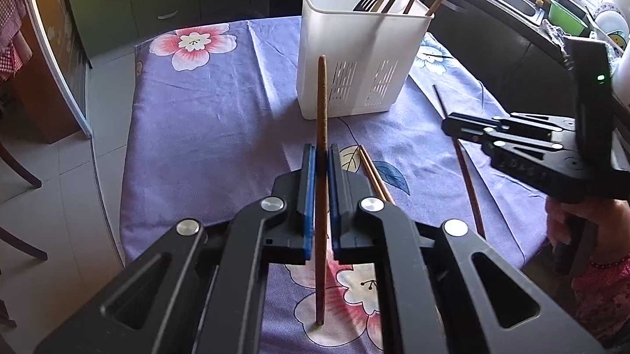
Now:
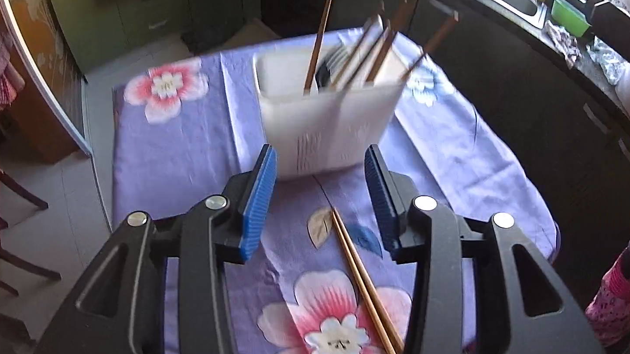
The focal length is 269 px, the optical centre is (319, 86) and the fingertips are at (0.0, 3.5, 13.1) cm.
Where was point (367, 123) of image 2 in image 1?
[394, 63]
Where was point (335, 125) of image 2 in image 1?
[369, 56]
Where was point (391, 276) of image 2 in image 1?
[419, 213]
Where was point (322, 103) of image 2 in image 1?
[364, 23]
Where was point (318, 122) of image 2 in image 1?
[357, 47]
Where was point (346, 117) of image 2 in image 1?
[379, 48]
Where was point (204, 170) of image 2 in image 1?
[233, 109]
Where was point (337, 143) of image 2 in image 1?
[367, 80]
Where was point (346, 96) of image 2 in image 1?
[383, 22]
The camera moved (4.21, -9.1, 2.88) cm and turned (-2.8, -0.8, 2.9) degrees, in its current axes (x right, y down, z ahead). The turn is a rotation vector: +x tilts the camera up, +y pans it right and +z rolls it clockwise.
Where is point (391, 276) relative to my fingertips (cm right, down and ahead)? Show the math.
Same point in image 1: (419, 213)
Lens distortion: too large to triangulate
Depth by eye ≈ 24.0 cm
Right of the camera ≈ 8.0 cm
Down from the camera ≈ 21.4 cm
From the fingertips = (right, down, depth) - fingertips = (8.0, 21.4, 24.0) - (0.0, 3.5, 13.1) = (8.0, 17.9, 10.9) cm
Would the fingertips close on that exact spot? no
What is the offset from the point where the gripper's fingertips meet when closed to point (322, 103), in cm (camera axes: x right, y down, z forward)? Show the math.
Same point in image 1: (364, 23)
Lens distortion: small
Without the rotation = (364, 23) rotated by (2.8, 0.8, -2.9) degrees = (365, 6)
Shift in y = 6 - 103 = -97 px
Pixels from centre = 6 - 86 = -80 px
Depth = (focal length * move down - pixels from centre * move ahead) / shift = (269 * (-9.1) - (-80) * 2.88) / (-97) = (-2447.9 - (-230.4)) / (-97) = -2217.5 / (-97) = 22.9 cm
Right of the camera = (x - centre x) * depth / focal length = (322 - 319) * 22.9 / 269 = 0.3 cm
Down from the camera = (y - centre y) * depth / focal length = (103 - 86) * 22.9 / 269 = 1.4 cm
From the fingertips = (right, down, depth) - fingertips = (0.3, 1.4, 22.9) - (0.0, 3.5, 13.1) = (0.3, -2.1, 9.8) cm
Would the fingertips close on that exact spot? no
